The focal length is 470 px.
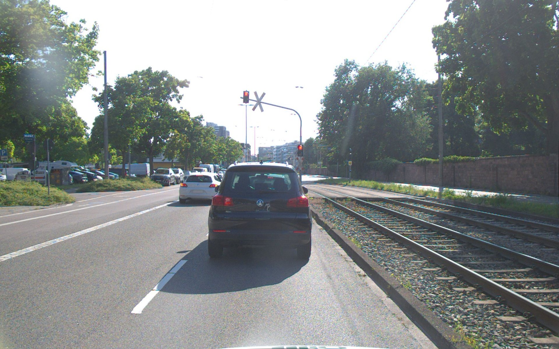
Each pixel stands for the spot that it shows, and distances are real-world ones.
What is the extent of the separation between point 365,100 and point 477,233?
61.5m

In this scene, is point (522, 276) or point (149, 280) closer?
point (149, 280)

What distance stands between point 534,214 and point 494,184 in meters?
15.7

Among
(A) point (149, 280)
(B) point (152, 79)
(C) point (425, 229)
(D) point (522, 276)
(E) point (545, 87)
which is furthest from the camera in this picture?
(B) point (152, 79)

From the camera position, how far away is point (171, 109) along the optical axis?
161 feet

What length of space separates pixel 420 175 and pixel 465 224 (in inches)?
1252

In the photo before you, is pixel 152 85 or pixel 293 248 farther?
pixel 152 85

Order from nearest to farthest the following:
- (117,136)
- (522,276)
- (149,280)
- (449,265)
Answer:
1. (149,280)
2. (522,276)
3. (449,265)
4. (117,136)

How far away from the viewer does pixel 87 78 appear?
79.1ft

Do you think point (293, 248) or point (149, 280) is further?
point (293, 248)

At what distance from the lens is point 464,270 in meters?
7.13

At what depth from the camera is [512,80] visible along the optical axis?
21.0m

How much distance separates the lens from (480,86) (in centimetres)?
2558

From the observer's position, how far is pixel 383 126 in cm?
6790

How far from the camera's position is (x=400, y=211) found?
59.9 ft

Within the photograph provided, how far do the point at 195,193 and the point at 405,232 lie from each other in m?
11.0

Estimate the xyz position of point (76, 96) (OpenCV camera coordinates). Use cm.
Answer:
(-1050, -360, 2379)

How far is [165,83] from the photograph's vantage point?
49884 millimetres

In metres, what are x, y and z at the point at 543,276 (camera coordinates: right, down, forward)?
(4.08, 1.57, 7.40)

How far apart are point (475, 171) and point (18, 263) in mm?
30708

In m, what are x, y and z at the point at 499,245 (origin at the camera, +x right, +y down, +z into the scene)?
(4.61, 1.51, 10.05)

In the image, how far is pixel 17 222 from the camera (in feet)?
47.1

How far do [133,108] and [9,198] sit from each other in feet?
72.6
